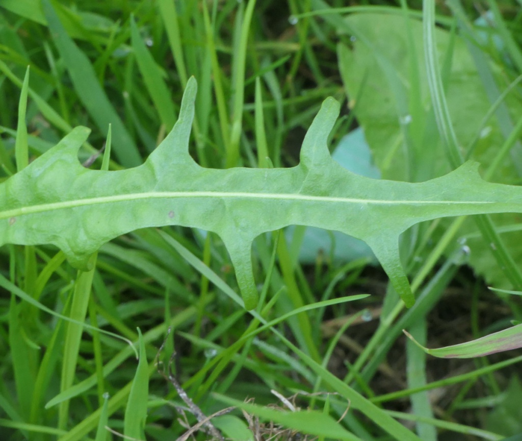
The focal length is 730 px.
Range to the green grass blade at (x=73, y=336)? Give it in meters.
Depth: 0.211 m.
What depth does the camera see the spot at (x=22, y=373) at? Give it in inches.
It's 8.4 in away.
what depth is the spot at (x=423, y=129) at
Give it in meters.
It's roughly 0.245 m from the lens.
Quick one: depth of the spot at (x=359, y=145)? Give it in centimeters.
The depth is 28.4 cm.
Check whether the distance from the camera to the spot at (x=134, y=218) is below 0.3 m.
yes
